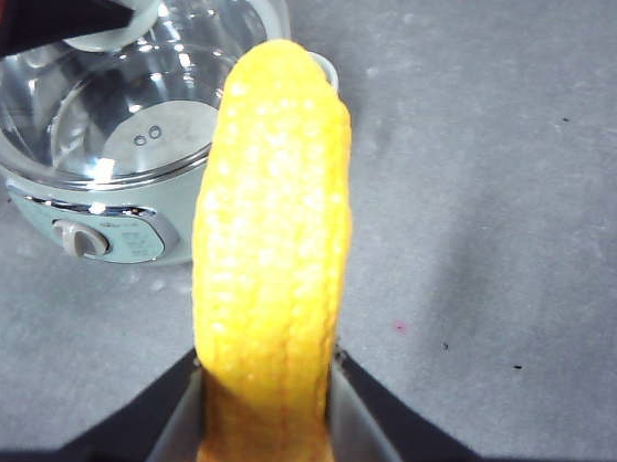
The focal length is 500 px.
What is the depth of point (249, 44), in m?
0.392
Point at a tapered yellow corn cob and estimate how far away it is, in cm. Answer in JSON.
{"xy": [271, 221], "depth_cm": 10.7}
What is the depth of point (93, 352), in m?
0.406
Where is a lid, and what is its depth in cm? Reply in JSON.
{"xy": [72, 118], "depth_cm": 43.4}
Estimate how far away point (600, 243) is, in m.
0.409
